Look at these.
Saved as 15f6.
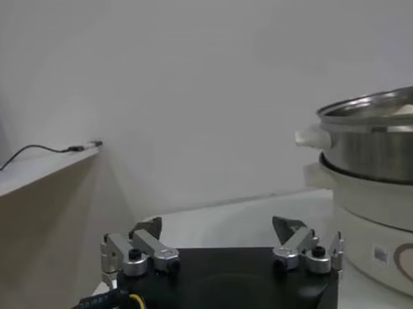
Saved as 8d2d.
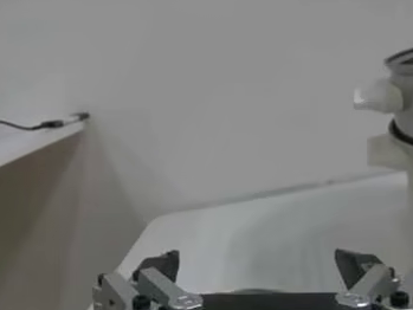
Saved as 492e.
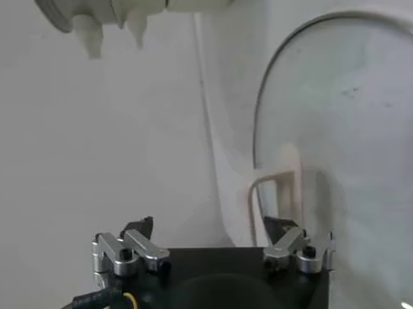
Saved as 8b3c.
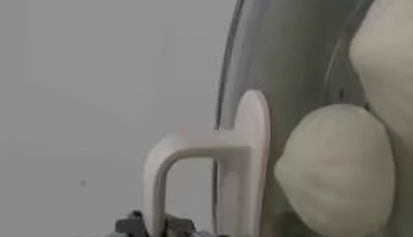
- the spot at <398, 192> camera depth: 253 mm.
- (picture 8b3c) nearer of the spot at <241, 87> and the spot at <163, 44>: The spot at <241, 87>.
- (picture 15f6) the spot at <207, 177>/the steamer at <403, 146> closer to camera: The steamer at <403, 146>.
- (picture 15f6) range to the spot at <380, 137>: 292 mm.
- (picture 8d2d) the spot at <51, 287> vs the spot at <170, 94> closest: The spot at <170, 94>.
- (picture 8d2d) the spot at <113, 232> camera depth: 807 mm.
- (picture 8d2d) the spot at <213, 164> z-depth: 723 mm.
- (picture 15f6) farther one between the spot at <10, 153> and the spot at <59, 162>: The spot at <10, 153>.
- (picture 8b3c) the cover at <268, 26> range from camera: 279 mm.
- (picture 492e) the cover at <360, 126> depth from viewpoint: 181 mm.
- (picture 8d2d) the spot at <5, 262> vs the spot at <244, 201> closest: The spot at <244, 201>.
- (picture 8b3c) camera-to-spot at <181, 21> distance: 451 mm.
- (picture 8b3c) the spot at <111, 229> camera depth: 480 mm.
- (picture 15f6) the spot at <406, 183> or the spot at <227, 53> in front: The spot at <406, 183>.
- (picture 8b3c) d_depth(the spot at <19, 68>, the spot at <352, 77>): 132 mm.
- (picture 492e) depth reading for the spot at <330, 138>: 212 mm.
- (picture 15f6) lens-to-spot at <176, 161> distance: 711 mm.
